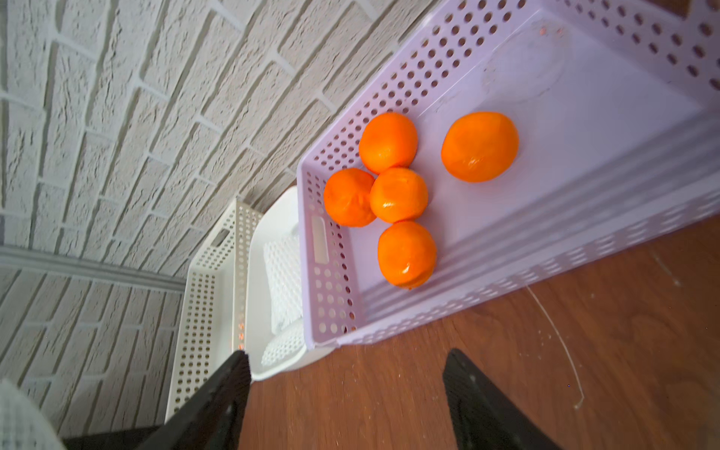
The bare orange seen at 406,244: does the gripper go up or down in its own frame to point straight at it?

down

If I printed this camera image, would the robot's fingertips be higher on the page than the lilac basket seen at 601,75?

no

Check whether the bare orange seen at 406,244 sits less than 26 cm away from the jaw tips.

yes

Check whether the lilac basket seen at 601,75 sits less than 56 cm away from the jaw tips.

yes

